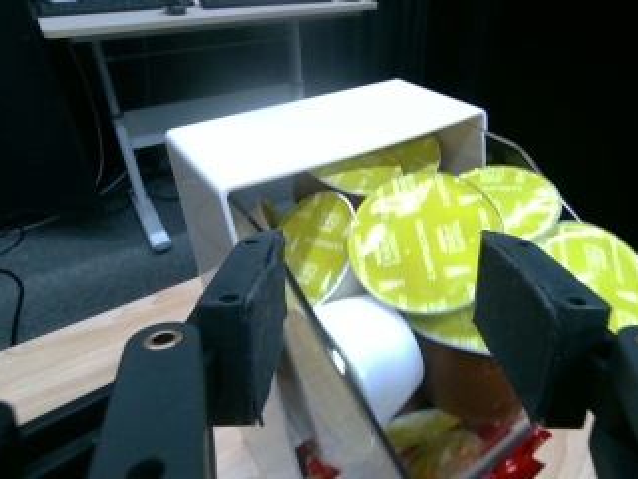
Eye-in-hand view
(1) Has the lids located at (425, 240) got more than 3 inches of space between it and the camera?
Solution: Yep.
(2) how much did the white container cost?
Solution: Can't tell its price from the photo.
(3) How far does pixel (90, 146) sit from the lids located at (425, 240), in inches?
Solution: Somewhere around 73.5 inches.
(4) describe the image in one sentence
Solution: Two black gripper fingers reach toward a white box with a clear front, filled with yellow-green-lidded pods, on a light wood surface with a white-framed desk behind.
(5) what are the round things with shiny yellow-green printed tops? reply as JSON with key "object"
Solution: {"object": "sealed pods or cups with foil lids"}
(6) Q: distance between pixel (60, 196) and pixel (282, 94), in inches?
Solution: Close to 37.9 inches.
